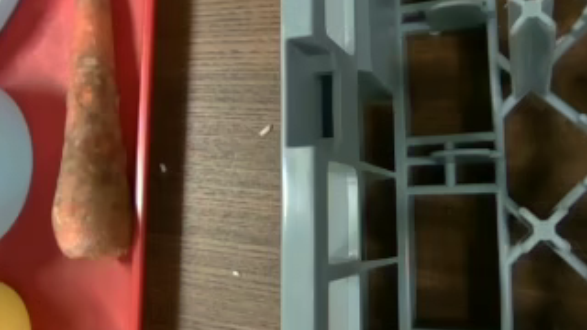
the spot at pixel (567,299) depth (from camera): 21.9 centimetres.
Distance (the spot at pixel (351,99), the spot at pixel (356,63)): 1.2 centimetres.
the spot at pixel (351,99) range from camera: 18.6 centimetres.
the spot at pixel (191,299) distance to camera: 27.5 centimetres.
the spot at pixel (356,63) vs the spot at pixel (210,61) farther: The spot at pixel (210,61).
